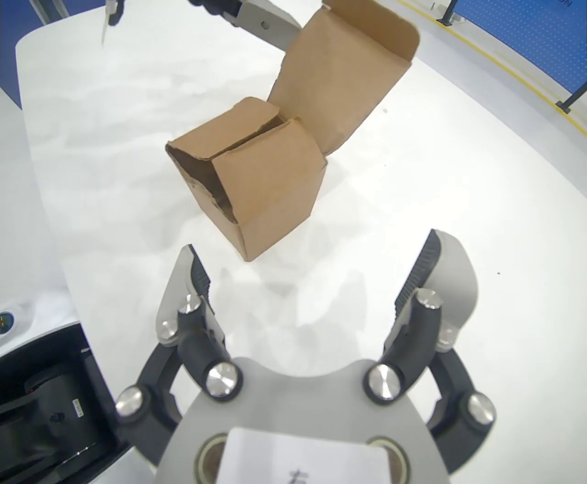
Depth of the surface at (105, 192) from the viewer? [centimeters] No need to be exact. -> About 21 cm.
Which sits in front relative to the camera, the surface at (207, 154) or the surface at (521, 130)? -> The surface at (207, 154).
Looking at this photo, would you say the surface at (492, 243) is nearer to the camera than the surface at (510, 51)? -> Yes.
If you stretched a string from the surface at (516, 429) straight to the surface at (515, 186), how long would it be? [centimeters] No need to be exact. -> About 28 cm.
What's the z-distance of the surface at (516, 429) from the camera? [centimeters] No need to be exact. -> About 16 cm.
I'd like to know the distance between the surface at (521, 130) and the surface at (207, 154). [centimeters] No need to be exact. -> About 230 cm.
